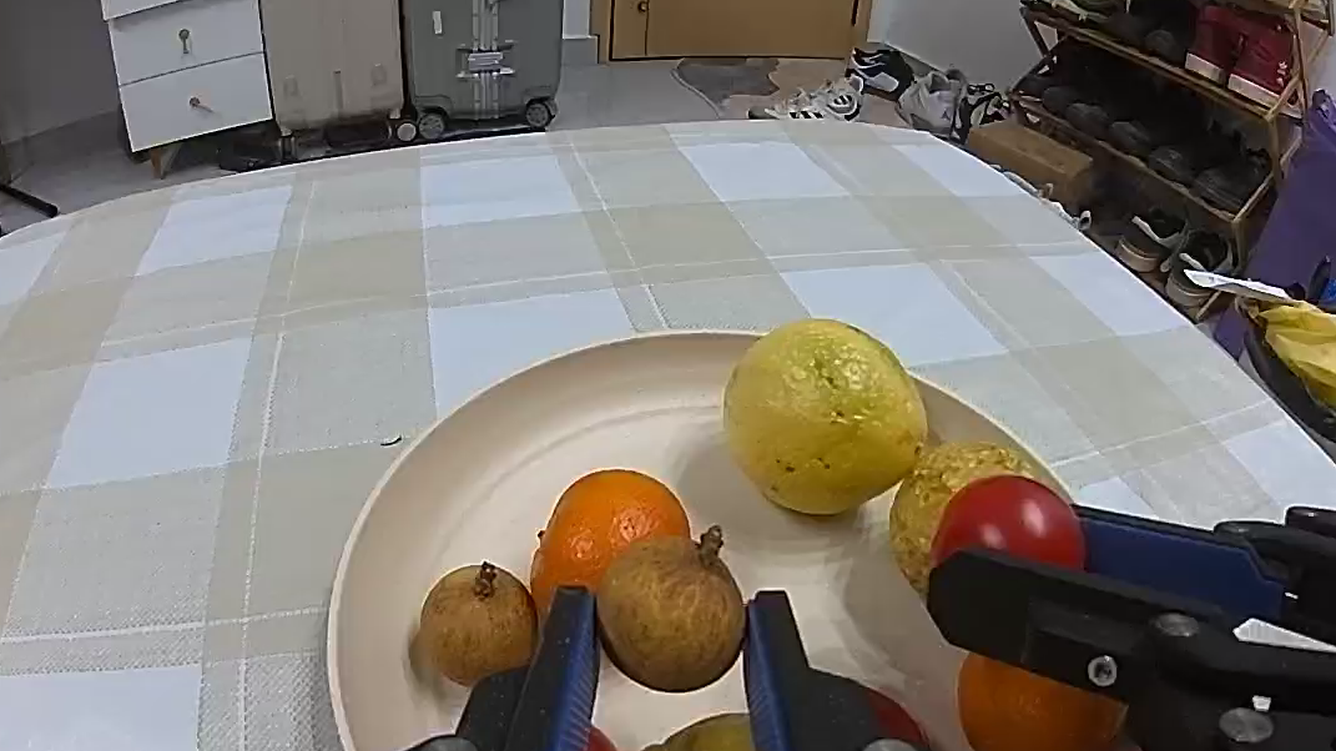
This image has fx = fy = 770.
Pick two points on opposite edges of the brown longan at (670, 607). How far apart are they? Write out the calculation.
Actual size ≈ 2.8 cm
Edges: (662, 534), (681, 693)
Size in the image = √((681 − 662)² + (693 − 534)²) = 160 px
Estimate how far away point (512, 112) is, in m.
1.85
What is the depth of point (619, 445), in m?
0.27
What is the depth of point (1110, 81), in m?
1.60
